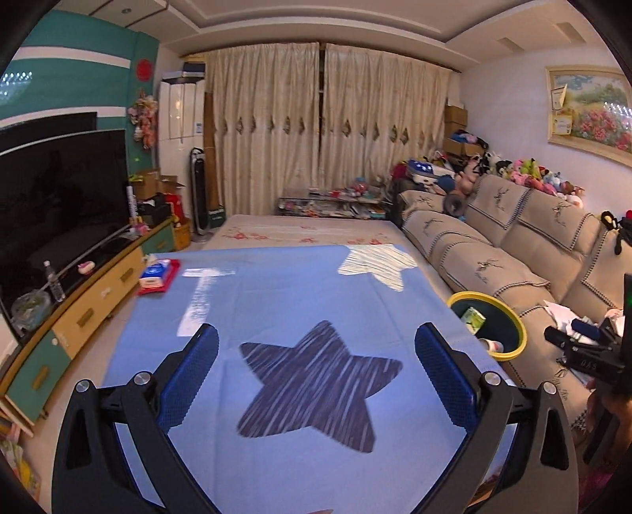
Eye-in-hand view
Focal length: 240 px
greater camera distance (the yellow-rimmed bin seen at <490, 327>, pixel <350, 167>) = Pixel <350, 167>
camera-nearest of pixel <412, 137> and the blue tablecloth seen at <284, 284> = The blue tablecloth seen at <284, 284>
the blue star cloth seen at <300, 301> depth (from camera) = 0.43 m
